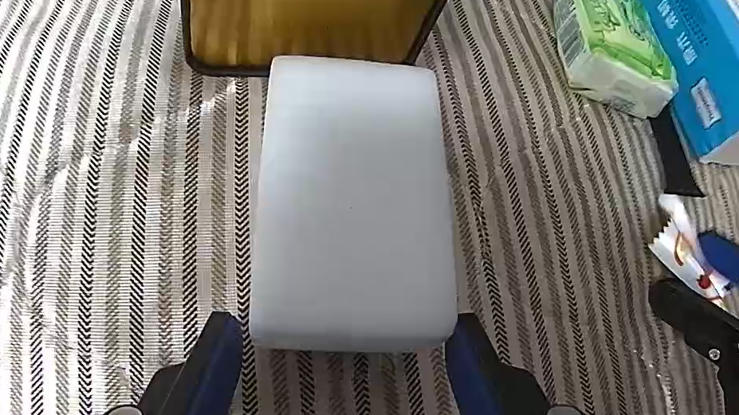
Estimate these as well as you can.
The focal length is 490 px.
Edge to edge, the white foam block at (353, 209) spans 4.9 cm.
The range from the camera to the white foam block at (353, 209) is 11.8 cm.
